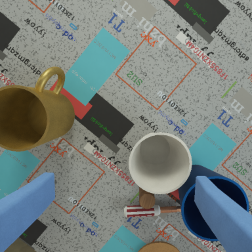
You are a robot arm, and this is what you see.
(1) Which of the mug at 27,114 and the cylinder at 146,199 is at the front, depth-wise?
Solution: cylinder
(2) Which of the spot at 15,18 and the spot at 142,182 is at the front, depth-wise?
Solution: spot at 142,182
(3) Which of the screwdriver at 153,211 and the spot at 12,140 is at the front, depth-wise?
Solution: spot at 12,140
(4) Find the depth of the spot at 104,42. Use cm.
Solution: 32.9
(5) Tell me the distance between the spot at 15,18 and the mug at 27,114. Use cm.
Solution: 15.0
